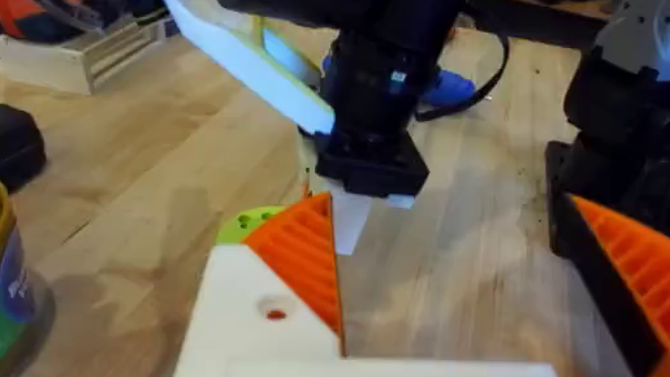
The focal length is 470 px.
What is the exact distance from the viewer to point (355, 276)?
1.239 feet

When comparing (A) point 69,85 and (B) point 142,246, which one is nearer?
(B) point 142,246

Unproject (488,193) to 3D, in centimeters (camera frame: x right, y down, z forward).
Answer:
(15.8, 0.5, 48.6)

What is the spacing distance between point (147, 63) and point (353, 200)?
0.497 m

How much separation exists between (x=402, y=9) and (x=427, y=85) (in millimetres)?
49

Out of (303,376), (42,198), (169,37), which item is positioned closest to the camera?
(303,376)

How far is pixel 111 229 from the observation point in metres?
0.394

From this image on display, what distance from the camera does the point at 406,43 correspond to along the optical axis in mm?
238

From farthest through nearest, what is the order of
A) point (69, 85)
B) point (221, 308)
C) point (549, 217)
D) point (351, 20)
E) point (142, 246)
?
point (69, 85), point (549, 217), point (142, 246), point (351, 20), point (221, 308)

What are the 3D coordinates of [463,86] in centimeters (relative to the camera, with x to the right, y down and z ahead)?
(16.4, -13.0, 60.4)

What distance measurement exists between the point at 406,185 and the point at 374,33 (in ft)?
0.273

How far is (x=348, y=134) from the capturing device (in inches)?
10.57

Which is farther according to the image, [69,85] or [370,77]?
[69,85]

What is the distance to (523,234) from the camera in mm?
438

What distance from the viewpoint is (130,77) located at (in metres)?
0.617

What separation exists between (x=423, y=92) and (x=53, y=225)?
0.320 meters

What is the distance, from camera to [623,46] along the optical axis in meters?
0.376

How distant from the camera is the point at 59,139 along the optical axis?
1.610ft

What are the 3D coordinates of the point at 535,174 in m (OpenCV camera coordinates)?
(0.221, -0.015, 0.521)

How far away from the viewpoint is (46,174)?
1.456 ft

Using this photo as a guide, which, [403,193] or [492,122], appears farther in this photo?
[492,122]

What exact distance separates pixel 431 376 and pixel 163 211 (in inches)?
13.83

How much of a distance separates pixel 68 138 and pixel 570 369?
50.4cm
